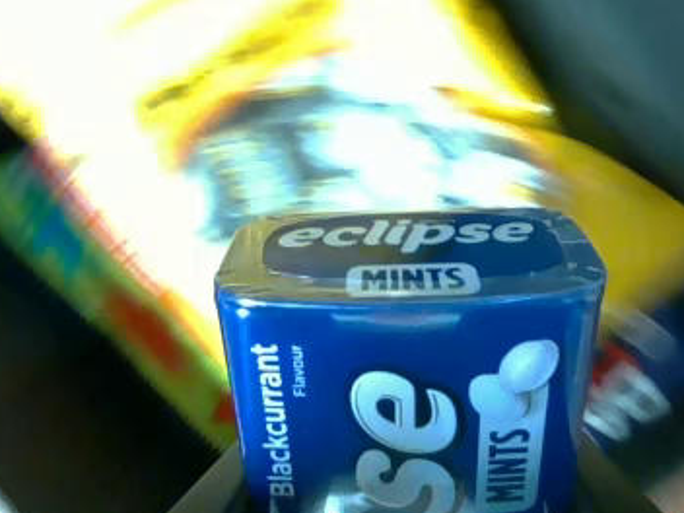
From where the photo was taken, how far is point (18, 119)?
208 mm

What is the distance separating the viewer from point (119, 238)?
8.46 inches

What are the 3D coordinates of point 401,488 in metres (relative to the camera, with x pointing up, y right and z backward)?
(-0.025, 0.007, -0.068)

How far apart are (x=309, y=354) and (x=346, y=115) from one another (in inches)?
5.31

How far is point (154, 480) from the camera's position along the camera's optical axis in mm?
200

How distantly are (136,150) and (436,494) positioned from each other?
0.166m

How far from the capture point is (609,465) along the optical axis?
0.251ft

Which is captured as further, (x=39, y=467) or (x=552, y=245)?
(x=39, y=467)

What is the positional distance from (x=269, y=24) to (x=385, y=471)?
0.152 metres

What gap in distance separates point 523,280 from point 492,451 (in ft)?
0.061

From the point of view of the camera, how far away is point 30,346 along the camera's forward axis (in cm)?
20.2

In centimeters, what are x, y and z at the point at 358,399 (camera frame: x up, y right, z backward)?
(-1.5, 0.2, -6.5)

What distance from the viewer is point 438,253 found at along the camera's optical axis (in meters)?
0.067

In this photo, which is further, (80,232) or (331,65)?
(80,232)

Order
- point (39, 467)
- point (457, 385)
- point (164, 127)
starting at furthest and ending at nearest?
point (164, 127) → point (39, 467) → point (457, 385)

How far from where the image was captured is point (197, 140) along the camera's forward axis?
0.656 ft

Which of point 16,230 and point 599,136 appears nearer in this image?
point 599,136

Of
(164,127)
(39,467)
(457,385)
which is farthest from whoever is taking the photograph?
(164,127)

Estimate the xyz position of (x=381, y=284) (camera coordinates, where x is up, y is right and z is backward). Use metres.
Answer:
(-0.003, 0.004, -0.063)

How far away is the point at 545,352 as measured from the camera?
0.199 feet

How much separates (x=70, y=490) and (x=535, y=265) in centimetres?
15.7

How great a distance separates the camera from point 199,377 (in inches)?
8.67
